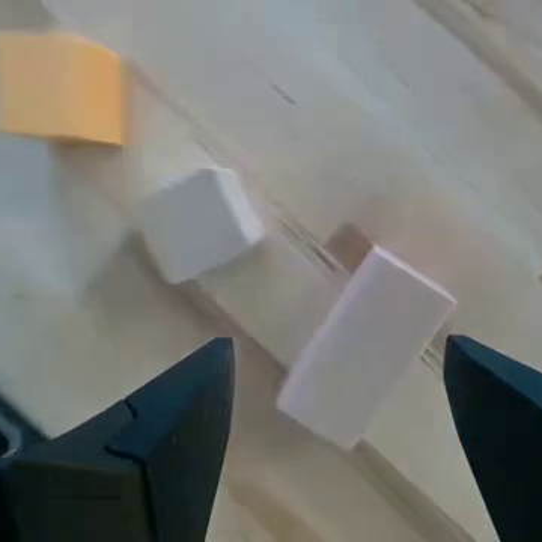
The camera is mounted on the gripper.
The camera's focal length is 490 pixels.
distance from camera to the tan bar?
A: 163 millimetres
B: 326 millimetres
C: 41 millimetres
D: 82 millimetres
A
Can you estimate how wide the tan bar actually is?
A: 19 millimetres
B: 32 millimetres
B
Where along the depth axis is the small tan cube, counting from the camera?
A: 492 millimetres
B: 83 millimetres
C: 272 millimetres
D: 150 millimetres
D
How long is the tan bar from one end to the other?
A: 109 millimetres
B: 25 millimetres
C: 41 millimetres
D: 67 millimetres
D
